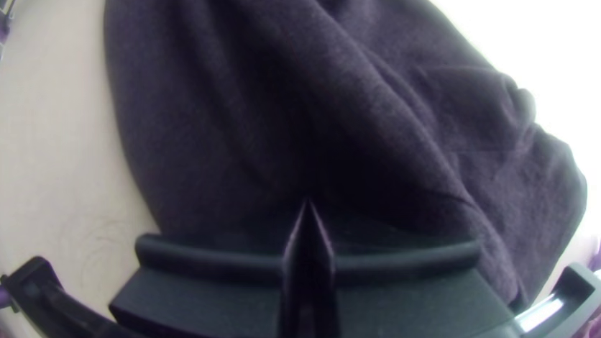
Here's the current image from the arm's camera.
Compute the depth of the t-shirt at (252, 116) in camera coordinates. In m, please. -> 0.111 m
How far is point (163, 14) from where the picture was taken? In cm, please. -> 11.3 cm
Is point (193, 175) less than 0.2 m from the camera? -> yes
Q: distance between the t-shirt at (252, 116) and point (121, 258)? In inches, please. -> 4.6 in
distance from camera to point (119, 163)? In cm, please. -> 11.4 cm
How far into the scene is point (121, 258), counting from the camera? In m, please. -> 0.111 m
